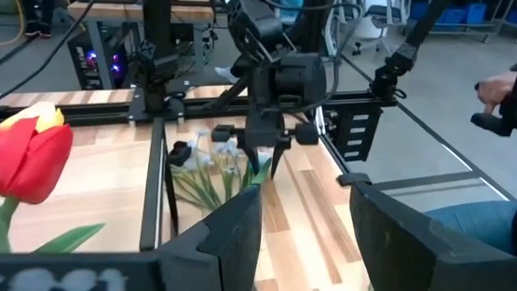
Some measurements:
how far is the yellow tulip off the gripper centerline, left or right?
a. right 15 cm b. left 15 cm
b

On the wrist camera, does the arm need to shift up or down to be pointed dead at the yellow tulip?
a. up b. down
a

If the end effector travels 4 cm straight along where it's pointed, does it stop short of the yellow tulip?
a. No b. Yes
b

